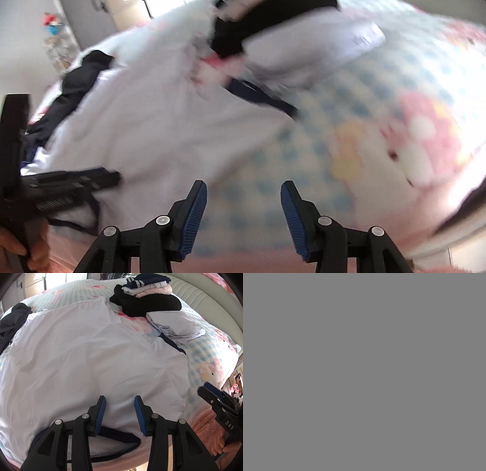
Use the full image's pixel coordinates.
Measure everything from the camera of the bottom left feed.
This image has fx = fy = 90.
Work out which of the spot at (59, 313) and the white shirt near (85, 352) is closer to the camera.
Closer: the white shirt near (85, 352)
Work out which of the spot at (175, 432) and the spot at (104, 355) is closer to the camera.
Closer: the spot at (175, 432)
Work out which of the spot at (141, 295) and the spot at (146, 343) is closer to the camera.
Closer: the spot at (146, 343)
